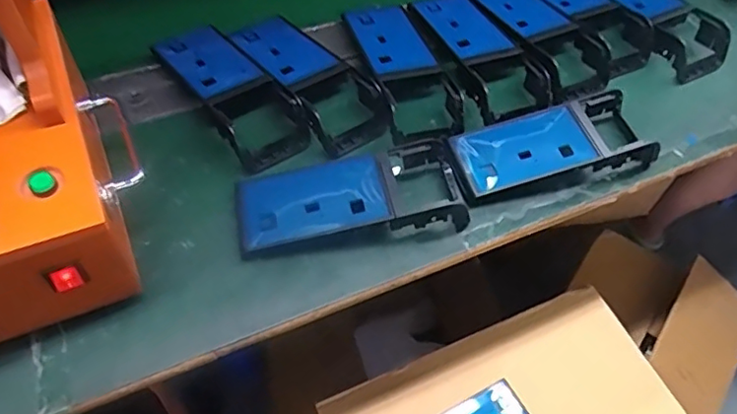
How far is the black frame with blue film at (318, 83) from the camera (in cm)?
61.9
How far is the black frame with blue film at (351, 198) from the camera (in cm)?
54.3
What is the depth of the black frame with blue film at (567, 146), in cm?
59.2
